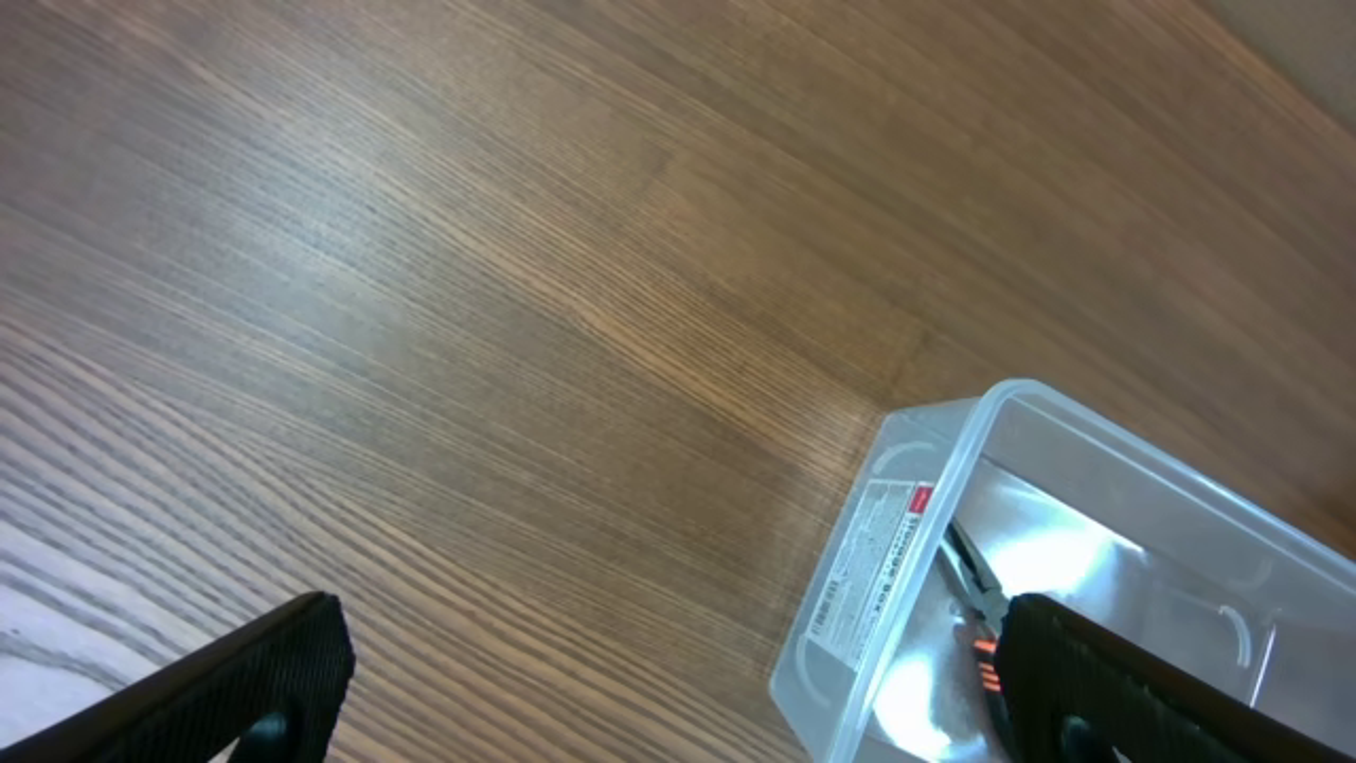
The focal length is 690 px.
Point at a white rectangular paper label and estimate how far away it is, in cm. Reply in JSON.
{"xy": [893, 505], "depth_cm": 30.2}
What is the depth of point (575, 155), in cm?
33.7
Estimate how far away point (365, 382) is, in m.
0.308
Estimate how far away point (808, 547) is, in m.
0.350
